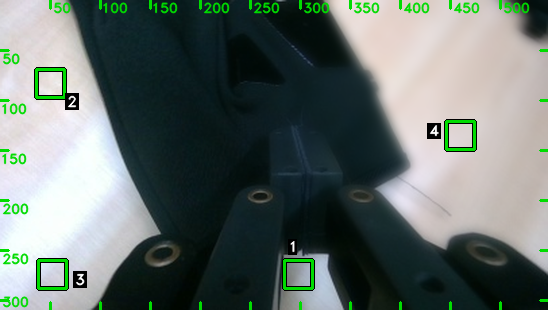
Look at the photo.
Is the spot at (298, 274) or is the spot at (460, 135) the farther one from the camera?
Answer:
the spot at (460, 135)
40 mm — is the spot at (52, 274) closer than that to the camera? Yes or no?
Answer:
no
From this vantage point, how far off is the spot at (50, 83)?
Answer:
about 111 mm
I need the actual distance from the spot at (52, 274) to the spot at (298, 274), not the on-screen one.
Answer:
about 81 mm
